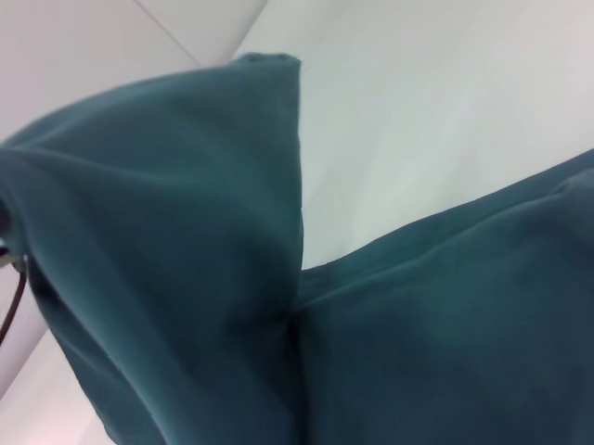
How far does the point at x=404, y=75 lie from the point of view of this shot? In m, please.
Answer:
0.545 m.
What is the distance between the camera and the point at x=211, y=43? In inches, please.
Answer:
41.9 in.
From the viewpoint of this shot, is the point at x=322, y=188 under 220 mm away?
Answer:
No.
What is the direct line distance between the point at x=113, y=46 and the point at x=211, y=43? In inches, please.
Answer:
7.7 in.
